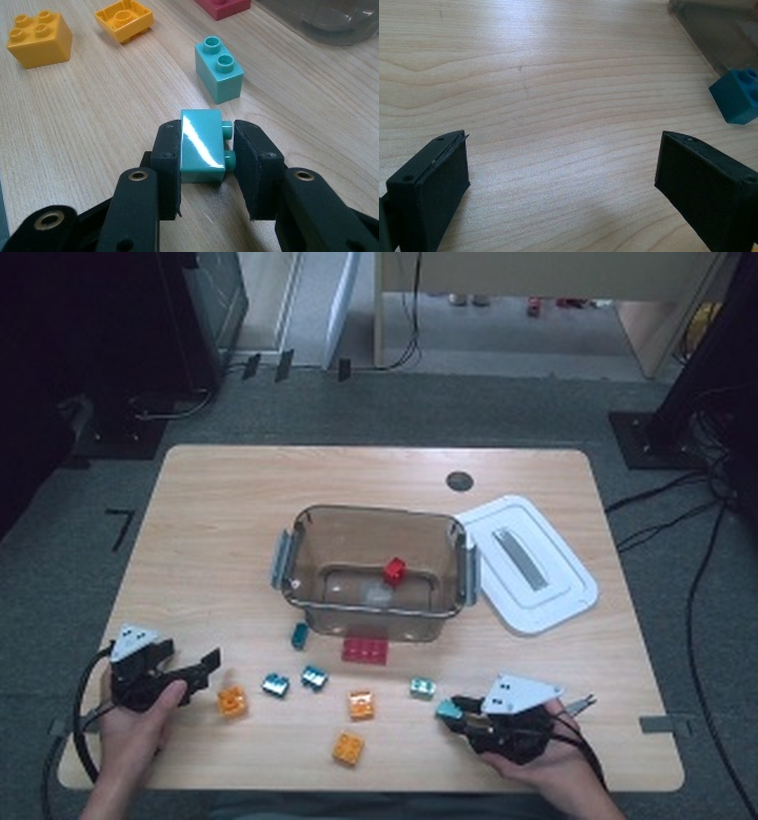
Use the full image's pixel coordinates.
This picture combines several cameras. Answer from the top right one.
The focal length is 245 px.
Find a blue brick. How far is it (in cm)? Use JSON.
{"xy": [741, 96], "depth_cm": 15.4}
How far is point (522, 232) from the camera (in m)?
0.10
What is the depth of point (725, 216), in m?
0.06
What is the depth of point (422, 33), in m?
0.14
